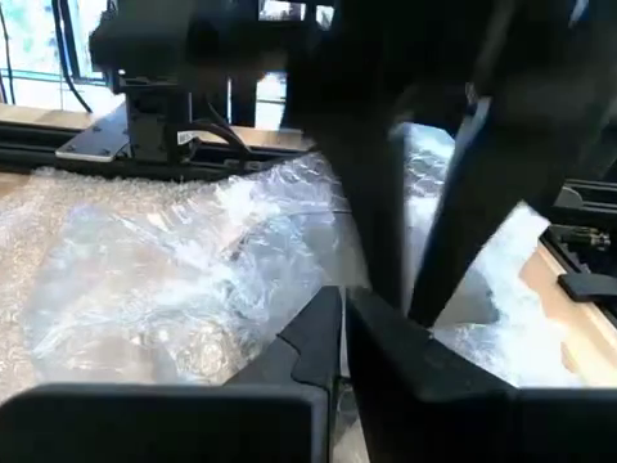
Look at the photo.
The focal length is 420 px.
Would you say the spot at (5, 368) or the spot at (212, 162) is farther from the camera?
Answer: The spot at (212, 162)
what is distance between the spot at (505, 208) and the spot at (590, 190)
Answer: 400 mm
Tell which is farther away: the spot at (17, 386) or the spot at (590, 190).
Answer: The spot at (590, 190)
